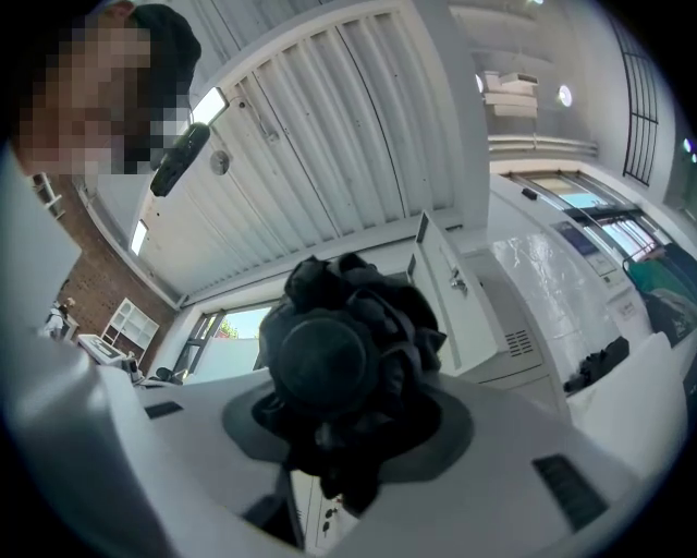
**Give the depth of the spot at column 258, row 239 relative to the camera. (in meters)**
1.90 m

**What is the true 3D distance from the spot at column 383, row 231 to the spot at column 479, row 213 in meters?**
0.95 m

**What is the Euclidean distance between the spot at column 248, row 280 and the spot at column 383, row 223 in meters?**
2.03 m

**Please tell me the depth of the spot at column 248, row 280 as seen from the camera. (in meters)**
2.21 m

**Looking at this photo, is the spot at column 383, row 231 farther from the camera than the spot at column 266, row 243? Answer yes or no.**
no

